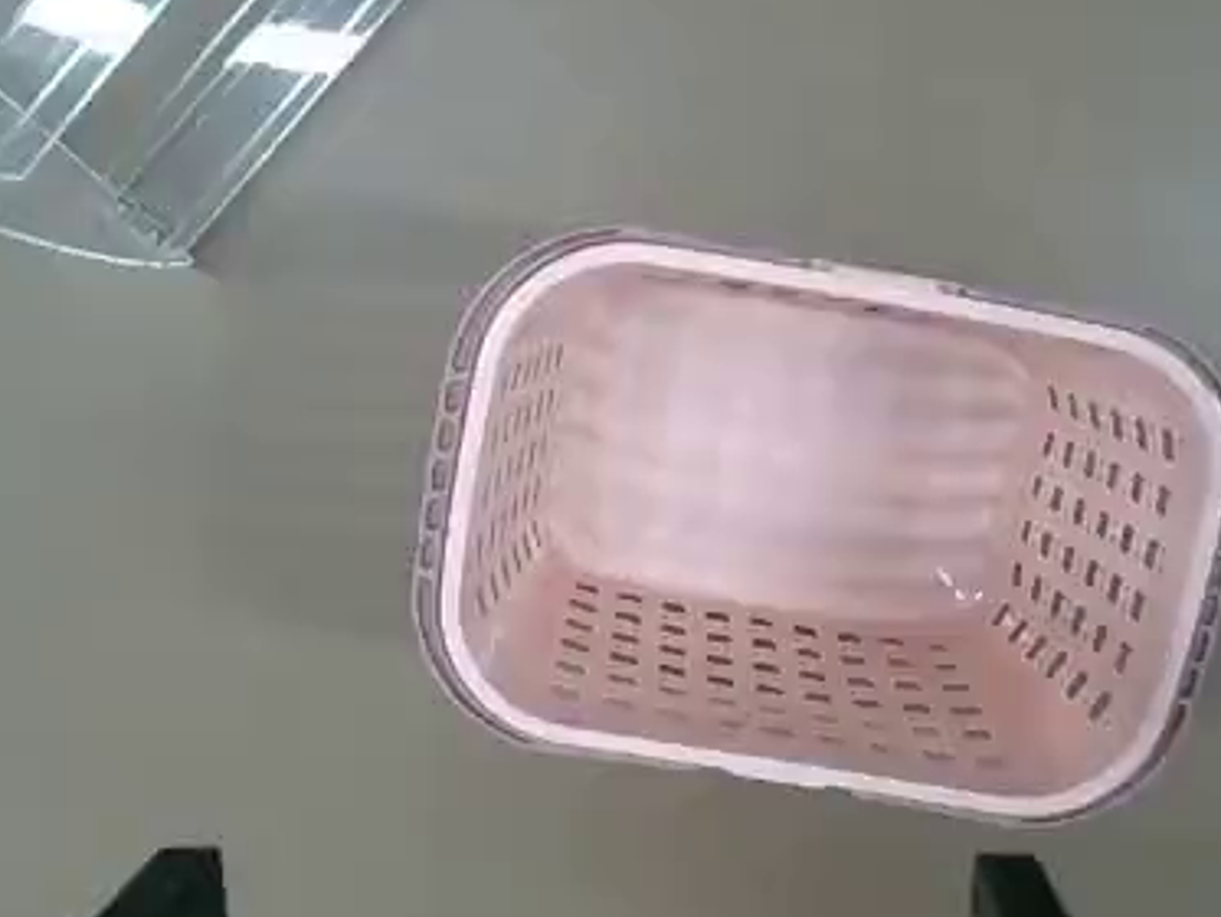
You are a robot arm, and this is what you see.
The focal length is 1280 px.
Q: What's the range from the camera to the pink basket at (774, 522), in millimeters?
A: 644 mm
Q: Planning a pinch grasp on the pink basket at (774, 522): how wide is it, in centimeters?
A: 19.8 cm
